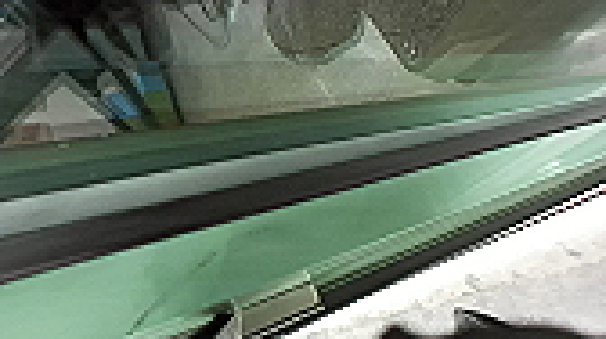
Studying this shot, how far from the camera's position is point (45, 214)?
0.13 m

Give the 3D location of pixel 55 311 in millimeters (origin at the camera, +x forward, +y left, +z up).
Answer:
(155, 117, -68)

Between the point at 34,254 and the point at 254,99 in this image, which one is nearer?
the point at 34,254

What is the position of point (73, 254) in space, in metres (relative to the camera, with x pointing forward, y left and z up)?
(0.129, 0.090, -0.034)

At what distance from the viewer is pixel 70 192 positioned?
0.13 metres

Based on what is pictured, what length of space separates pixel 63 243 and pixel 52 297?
3.5cm

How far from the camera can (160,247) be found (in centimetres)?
14.8

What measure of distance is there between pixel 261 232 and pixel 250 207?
0.02 meters

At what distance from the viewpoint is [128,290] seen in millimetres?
167

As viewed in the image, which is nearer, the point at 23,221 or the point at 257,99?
the point at 23,221

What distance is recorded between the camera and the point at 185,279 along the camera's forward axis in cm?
18.3

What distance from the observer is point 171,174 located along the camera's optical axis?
0.15 metres

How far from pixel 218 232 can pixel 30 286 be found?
0.07m

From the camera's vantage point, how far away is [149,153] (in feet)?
0.49

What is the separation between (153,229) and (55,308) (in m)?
0.06

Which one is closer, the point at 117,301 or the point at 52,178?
the point at 52,178

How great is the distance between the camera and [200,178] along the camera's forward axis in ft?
0.51

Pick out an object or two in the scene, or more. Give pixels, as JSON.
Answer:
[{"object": "metal fitting", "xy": [283, 301]}]
